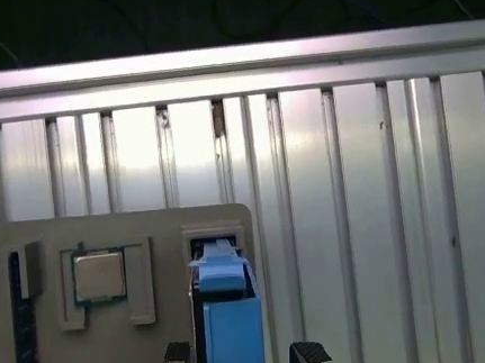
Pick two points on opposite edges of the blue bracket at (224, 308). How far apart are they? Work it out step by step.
Actual span ≈ 2.1 cm
Edges: (203, 312), (260, 302)
Span in pixels = √((260 − 203)² + (312 − 302)²) = 58 px
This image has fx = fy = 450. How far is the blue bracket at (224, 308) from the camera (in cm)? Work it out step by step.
Distance from the camera = focal length × actual span / span in pixels = 450 × 2.1 / 58 = 16.3 cm
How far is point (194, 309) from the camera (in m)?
0.16
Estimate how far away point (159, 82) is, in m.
0.32
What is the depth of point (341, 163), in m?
0.32
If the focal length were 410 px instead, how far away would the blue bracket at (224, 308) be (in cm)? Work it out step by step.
Distance from the camera = focal length × actual span / span in pixels = 410 × 2.1 / 58 = 14.8 cm
